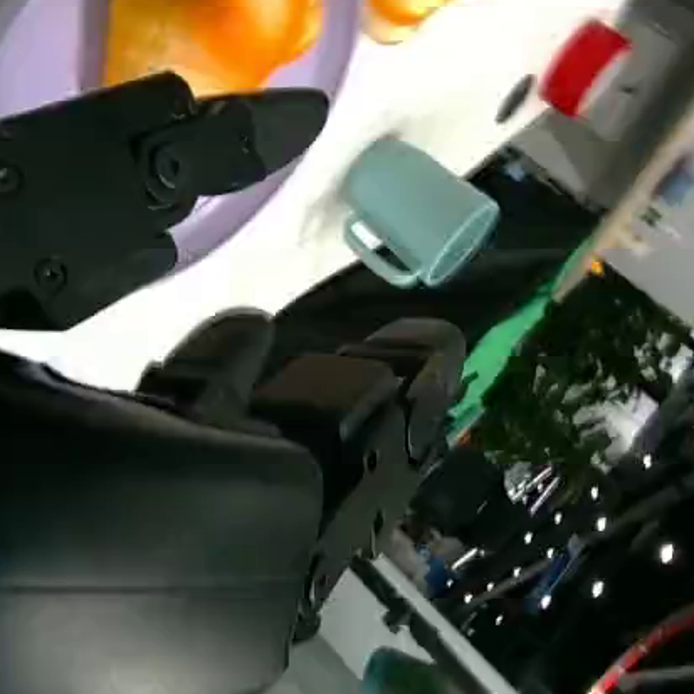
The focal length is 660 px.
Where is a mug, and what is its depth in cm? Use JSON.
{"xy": [427, 214], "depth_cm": 46.4}
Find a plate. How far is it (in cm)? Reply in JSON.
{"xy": [42, 57], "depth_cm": 22.2}
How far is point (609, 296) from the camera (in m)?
4.011
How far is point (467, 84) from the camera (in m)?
0.539
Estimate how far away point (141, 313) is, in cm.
40.3
